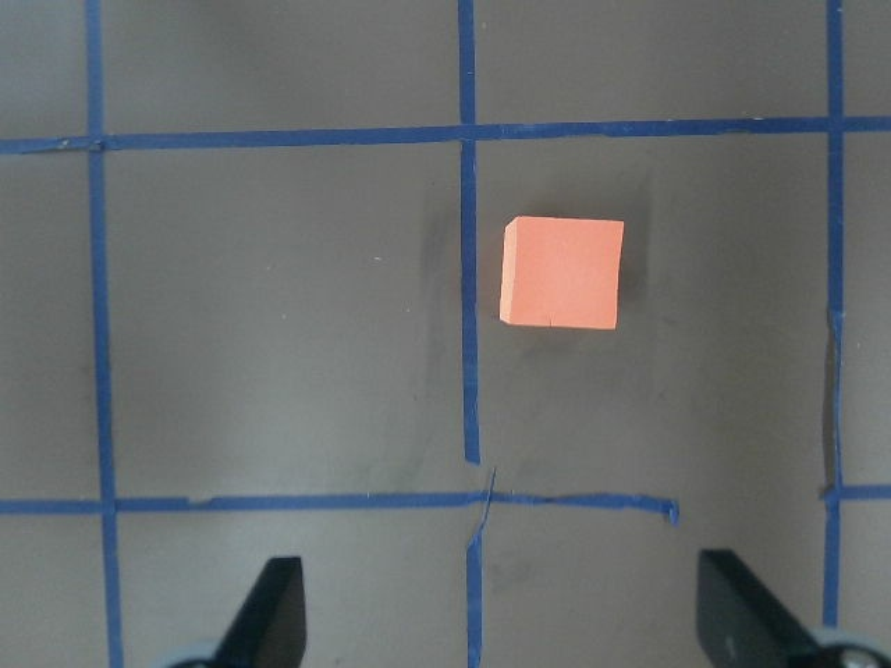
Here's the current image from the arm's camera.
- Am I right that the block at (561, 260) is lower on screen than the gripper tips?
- No
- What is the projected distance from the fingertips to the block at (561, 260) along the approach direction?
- 209 mm
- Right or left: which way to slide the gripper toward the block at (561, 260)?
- Right
